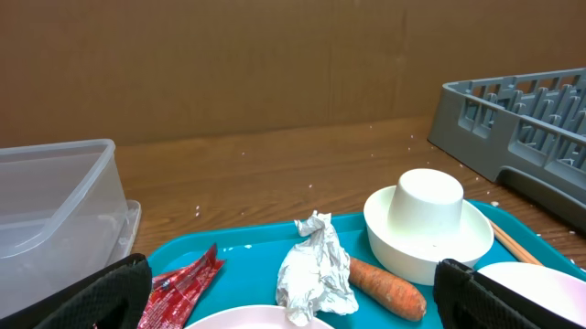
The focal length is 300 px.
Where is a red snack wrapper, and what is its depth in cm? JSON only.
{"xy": [179, 286], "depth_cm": 26.5}
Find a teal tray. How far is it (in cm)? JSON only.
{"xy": [243, 286], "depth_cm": 28.8}
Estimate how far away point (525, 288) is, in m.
0.236
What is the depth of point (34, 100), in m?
0.521
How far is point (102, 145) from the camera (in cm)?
34.5
